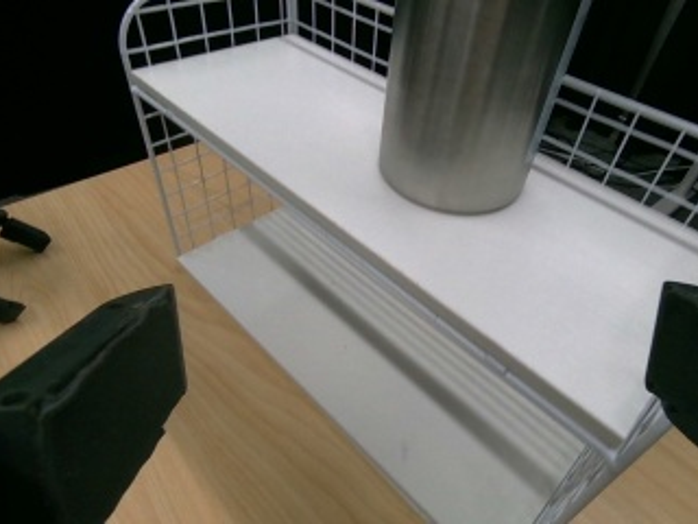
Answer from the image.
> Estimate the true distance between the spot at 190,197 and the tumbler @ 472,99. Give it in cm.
About 44.5 centimeters apart.
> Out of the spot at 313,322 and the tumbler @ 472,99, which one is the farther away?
The farther one is the spot at 313,322.
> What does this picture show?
A brushed metal cylindrical container stands on the upper level of a white two-tier rack on a wooden surface, with dark gripper fingers at the edges of the view.
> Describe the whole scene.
A small white rack with wire-grid sides sits on a light wood-grain surface, and a silver cylinder stands on its top shelf while the lower shelf looks empty. Black gripper fingers reach in from the left and right, and the background is mostly dark.
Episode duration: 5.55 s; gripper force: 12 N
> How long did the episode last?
5.55 s
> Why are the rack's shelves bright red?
The shelves aren't red; they are white.
